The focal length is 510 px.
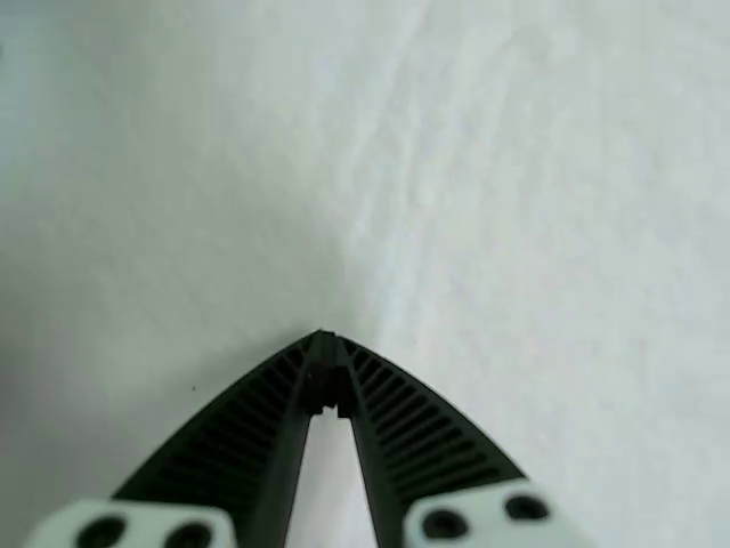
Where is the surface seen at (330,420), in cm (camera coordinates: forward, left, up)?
(13.4, 0.9, -3.8)

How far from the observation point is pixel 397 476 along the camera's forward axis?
0.280 ft

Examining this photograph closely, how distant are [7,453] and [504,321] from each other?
0.14 m

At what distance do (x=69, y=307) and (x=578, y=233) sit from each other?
5.18 inches

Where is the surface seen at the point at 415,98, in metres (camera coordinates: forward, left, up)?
(0.124, -0.012, 0.042)

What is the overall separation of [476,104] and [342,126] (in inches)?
1.27

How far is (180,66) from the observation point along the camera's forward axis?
0.13 metres

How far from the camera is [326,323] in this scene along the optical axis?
131 mm

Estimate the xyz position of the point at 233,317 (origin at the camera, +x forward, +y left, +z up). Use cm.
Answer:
(13.3, 3.4, -1.1)

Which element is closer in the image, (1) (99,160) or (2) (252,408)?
(2) (252,408)

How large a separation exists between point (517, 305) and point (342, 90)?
6.7 centimetres

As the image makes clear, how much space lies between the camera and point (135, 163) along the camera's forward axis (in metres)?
0.13

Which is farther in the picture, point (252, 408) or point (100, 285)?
point (100, 285)

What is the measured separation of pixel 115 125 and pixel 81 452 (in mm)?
88

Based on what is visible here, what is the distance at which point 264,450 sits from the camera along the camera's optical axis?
0.302 ft

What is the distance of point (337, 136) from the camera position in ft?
0.41

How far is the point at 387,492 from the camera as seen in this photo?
83 mm

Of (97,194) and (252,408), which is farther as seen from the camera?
(97,194)

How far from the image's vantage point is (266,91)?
12.7 cm

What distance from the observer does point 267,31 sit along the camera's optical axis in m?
0.12

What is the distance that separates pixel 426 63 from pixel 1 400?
0.471ft
